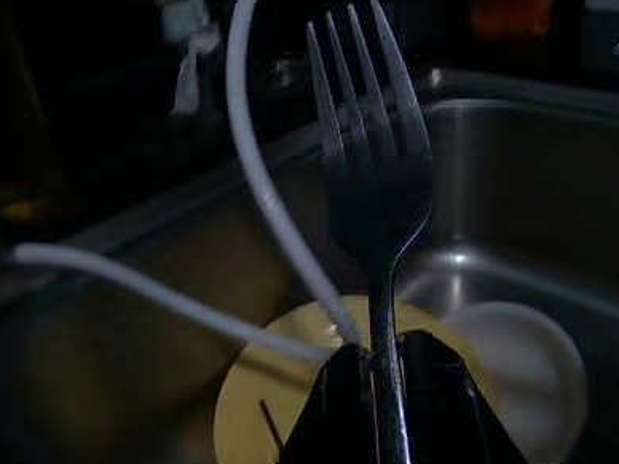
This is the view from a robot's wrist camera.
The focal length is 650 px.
> How far away from the viewer does the spot at pixel (29, 99) sit? Reply in plain English.
The spot at pixel (29, 99) has a depth from the camera of 384 millimeters.
> The fork at pixel (369, 187) or the spot at pixel (297, 86): which one is farther away from the camera? Reply in plain English.
Between the fork at pixel (369, 187) and the spot at pixel (297, 86), the more distant from the lens is the spot at pixel (297, 86).
> From the camera's point of view, which is nearer: the spot at pixel (3, 201) or the spot at pixel (441, 225)? Reply in plain English.
Of the spot at pixel (3, 201) and the spot at pixel (441, 225), the shallower in depth is the spot at pixel (3, 201).
> Give me the range from the camera to the spot at pixel (176, 133). Reply in plain English.
The spot at pixel (176, 133) appears at a camera distance of 483 millimeters.
> The fork at pixel (369, 187) and the spot at pixel (3, 201): distance? Reply in plain English.
A straight line from the fork at pixel (369, 187) to the spot at pixel (3, 201) would be 340 millimeters long.
> Tell me how far into the scene the spot at pixel (112, 310) sits, measured from the camera. Reply in plain English.
The camera sees the spot at pixel (112, 310) at a depth of 400 millimeters.
> Distance between the spot at pixel (441, 225) and the spot at pixel (112, 310) please
Reply in plain English.
Measured point to point, the spot at pixel (441, 225) and the spot at pixel (112, 310) are 338 millimeters apart.
> If I'm looking through this camera, how far away is the spot at pixel (236, 15)? Reply in plain English.
In this image, the depth of the spot at pixel (236, 15) is roughly 355 millimeters.
